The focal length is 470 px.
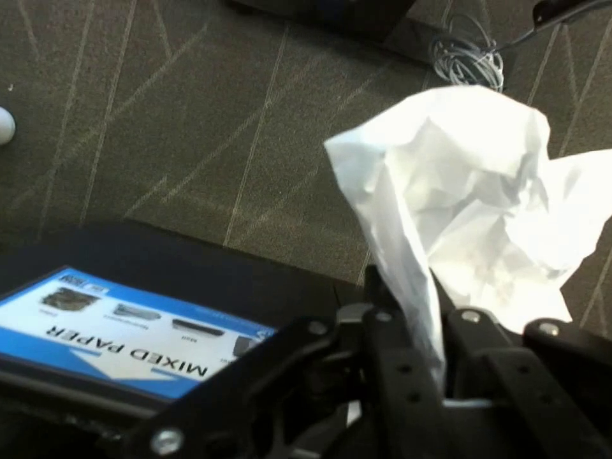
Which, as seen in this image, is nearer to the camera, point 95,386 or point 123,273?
point 95,386

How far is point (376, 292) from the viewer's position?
147mm

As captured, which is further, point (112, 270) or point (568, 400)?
point (112, 270)

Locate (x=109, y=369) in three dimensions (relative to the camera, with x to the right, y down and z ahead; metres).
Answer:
(-0.164, 0.117, 0.394)

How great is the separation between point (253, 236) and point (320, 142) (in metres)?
0.25

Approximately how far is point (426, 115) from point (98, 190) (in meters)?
0.97

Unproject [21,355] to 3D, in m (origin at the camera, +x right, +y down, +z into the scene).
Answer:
(-0.226, 0.100, 0.377)

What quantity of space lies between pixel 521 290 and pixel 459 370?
0.05 metres

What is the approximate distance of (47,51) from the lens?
0.94 metres

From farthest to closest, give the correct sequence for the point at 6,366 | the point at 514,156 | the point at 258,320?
the point at 258,320 > the point at 6,366 > the point at 514,156

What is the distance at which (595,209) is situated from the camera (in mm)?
160

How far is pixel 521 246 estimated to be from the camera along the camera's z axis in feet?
0.50

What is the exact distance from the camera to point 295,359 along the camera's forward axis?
107 millimetres

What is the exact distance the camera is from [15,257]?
0.57 m

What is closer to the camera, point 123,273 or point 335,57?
point 123,273

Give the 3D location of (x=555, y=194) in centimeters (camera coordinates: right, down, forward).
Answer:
(8.5, -1.2, 15.7)

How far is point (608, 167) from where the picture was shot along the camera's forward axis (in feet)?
0.53

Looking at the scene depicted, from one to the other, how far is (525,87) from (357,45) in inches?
14.33

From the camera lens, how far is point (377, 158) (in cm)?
13.7

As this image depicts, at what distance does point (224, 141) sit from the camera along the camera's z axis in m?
0.98

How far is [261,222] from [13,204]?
1.688 ft

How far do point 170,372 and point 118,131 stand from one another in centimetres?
69.2

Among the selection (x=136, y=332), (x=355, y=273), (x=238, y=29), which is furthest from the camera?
(x=355, y=273)
